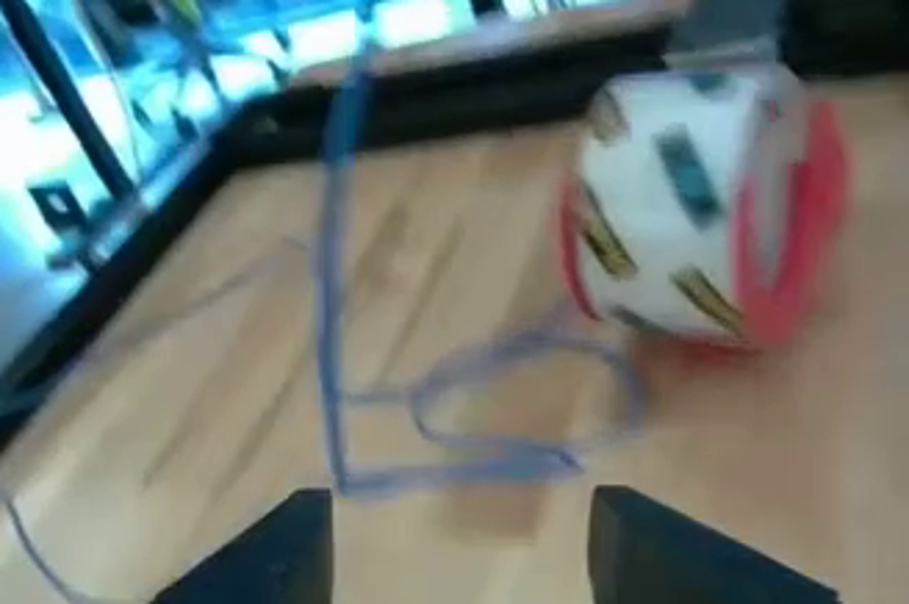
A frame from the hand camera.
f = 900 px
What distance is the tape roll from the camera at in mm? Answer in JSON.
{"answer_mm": 252}
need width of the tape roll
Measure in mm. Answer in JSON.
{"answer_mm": 79}
